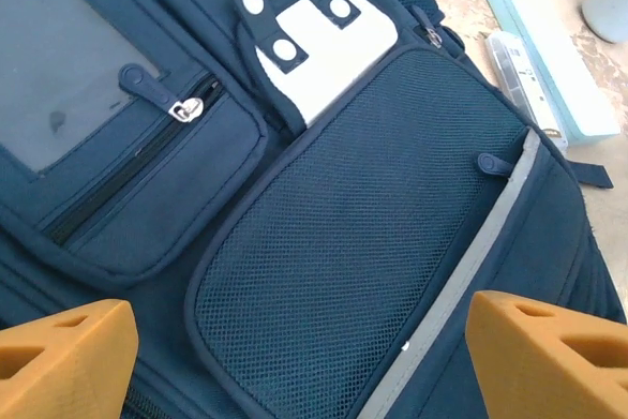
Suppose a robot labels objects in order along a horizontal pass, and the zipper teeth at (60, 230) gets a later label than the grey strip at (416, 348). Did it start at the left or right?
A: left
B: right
B
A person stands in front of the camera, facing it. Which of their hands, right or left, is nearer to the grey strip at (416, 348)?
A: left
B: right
A
